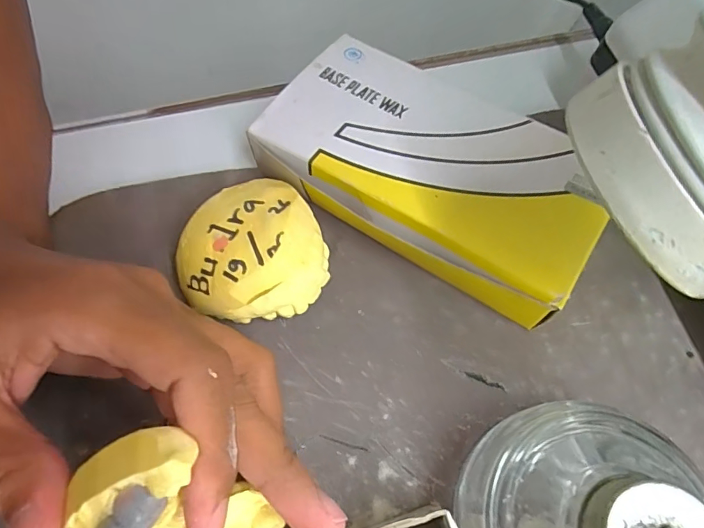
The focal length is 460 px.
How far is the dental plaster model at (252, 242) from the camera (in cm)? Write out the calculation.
Edge pixels: (175, 251), (329, 251)
Real span ≈ 6.6 cm
Span in pixels = 329 - 175 = 154 px
Distance = focal length · real span / span in pixels = 460 · 6.6 / 154 = 19.7 cm
